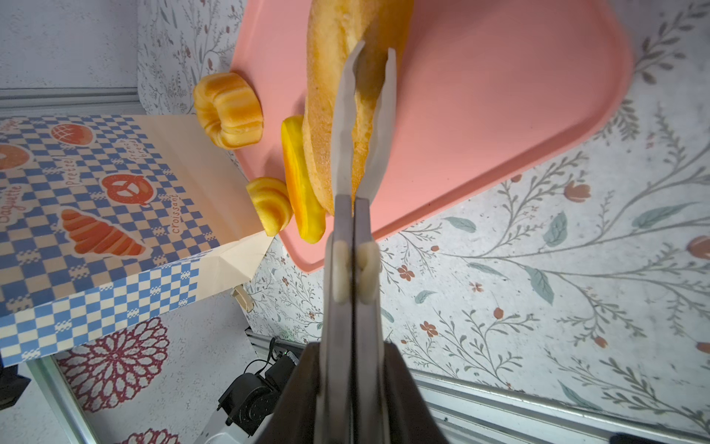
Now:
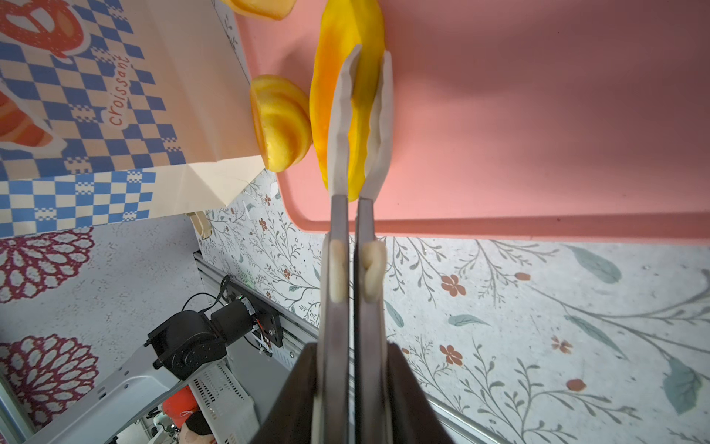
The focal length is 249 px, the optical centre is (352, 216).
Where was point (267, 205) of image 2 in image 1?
[284, 264]
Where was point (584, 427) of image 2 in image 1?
[520, 345]
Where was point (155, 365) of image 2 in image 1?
[227, 422]
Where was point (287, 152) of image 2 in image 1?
[274, 220]
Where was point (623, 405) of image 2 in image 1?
[526, 314]
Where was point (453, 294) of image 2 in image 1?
[408, 279]
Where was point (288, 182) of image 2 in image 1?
[289, 239]
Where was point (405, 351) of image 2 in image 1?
[403, 342]
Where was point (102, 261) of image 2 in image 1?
[177, 355]
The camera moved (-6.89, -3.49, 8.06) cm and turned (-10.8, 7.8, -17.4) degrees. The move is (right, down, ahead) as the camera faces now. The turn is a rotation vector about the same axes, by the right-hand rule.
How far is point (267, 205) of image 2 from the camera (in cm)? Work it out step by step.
Match in image 1: (284, 264)
Lens distortion: small
Corrected for the turn = (284, 264) rotated by (10.8, -7.8, 17.4) degrees = (243, 190)
Disparity in x = 243 - 267 = -24 px
Pixels from centre = 243 - 352 = -109 px
Depth = (focal length * move right - pixels from centre * move ahead) / disparity = (249 * (-6.89) - (-109) * 8.06) / (-24) = (-1715.61 - (-878.54)) / (-24) = -837.07 / (-24) = 34.9 cm
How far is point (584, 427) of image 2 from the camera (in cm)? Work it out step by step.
Match in image 1: (520, 345)
Lens distortion: small, but non-square pixels can throw off triangulation
Depth by eye ≈ 15.7 cm
